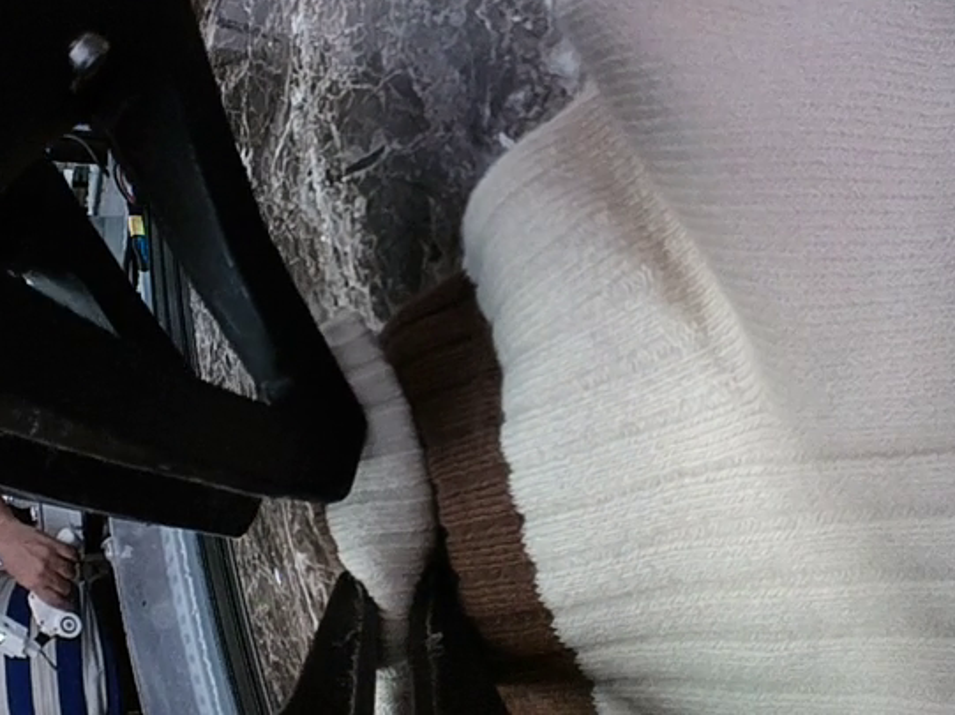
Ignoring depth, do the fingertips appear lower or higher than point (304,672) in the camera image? higher
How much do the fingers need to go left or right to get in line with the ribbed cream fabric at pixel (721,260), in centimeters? right by 3.1 centimeters
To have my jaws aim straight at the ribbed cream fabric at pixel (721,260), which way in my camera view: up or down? up
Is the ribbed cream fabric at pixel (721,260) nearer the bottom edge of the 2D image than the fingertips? no
